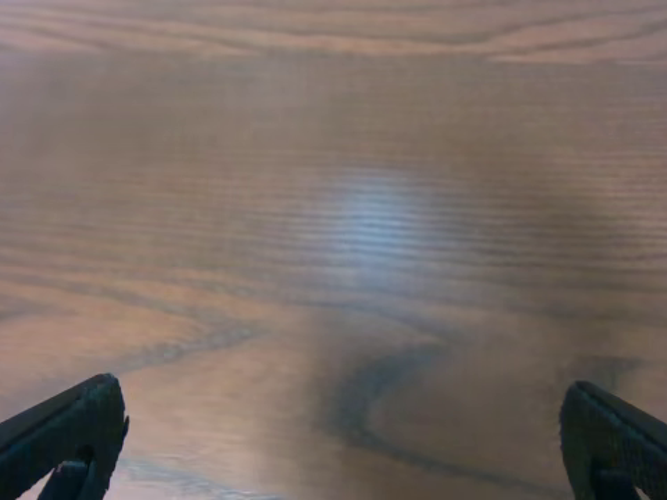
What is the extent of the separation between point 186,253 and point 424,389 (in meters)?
0.13

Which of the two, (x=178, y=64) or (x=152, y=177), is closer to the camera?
(x=152, y=177)

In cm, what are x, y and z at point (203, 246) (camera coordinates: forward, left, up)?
(22.2, 6.4, 0.2)

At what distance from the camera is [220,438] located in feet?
0.59

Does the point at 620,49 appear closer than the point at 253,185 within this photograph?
No

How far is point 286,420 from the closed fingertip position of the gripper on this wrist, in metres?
0.10

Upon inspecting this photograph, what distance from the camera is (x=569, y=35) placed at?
27.8 cm

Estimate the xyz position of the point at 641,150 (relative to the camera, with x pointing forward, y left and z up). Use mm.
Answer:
(233, -162, 52)

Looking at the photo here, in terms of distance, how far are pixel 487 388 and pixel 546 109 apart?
16.2cm

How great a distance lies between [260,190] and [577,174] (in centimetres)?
16.3

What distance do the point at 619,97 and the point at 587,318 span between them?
0.460ft

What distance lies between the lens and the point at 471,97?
25.7cm

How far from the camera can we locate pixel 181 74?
281 millimetres

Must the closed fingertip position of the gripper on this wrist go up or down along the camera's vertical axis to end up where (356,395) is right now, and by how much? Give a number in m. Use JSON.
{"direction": "down", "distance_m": 0.025}

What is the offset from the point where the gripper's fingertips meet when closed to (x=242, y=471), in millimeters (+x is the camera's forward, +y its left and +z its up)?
(78, 36, -51)

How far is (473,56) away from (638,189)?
4.81 inches

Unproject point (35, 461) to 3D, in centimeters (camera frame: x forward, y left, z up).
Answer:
(7.1, 4.7, -3.4)

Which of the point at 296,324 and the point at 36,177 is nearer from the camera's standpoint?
the point at 296,324

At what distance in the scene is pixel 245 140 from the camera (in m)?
0.25

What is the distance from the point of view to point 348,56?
0.918 ft

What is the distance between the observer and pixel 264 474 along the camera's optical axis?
172mm

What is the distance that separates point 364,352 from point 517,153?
13.4cm

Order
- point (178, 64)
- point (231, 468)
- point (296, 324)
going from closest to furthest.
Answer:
1. point (231, 468)
2. point (296, 324)
3. point (178, 64)

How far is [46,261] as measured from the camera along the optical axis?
8.76 inches

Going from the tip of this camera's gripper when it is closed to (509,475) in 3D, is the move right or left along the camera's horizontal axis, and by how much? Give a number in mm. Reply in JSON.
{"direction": "right", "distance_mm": 65}

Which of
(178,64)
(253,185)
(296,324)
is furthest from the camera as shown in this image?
(178,64)

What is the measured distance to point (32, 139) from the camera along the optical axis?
26.1cm
